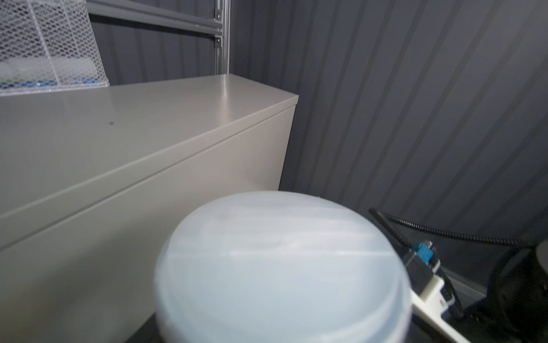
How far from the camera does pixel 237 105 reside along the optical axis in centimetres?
33.3

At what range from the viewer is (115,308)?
0.719 ft

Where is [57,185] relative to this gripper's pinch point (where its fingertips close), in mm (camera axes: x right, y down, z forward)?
(-151, -42, 40)

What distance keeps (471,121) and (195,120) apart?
554mm

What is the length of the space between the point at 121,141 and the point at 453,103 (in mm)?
595

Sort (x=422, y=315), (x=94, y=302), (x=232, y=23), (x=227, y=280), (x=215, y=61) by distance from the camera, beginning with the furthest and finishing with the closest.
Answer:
(x=215, y=61), (x=232, y=23), (x=94, y=302), (x=422, y=315), (x=227, y=280)

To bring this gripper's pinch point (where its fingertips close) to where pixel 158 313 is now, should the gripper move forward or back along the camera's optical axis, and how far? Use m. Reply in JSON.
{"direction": "back", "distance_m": 0.035}

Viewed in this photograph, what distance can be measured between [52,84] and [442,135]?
71.4cm

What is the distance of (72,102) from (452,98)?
66.0 cm

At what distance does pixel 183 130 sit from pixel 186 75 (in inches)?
17.03

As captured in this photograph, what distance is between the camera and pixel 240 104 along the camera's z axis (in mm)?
340

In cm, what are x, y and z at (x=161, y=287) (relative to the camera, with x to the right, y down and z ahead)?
(-3.8, 3.7, 6.5)

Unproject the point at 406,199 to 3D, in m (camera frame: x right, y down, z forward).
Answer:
(0.371, 0.074, 0.541)

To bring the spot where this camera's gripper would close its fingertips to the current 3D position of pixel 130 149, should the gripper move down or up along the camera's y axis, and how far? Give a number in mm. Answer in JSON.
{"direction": "up", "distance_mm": 70}

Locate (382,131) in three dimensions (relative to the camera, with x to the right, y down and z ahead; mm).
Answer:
(283, -98, 503)

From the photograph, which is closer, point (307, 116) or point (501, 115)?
point (501, 115)

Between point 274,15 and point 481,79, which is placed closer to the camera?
point 481,79

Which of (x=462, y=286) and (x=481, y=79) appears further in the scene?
(x=462, y=286)

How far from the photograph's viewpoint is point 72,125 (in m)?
0.198

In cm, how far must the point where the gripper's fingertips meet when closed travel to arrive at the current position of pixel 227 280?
2.6

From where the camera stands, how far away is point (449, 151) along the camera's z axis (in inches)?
17.76

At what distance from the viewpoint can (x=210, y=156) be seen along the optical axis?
261 millimetres

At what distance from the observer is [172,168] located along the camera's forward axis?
214 mm

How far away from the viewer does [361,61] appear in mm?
467

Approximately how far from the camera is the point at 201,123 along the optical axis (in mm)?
254

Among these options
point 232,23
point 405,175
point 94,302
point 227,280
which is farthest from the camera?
point 232,23

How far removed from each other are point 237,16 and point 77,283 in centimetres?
66.6
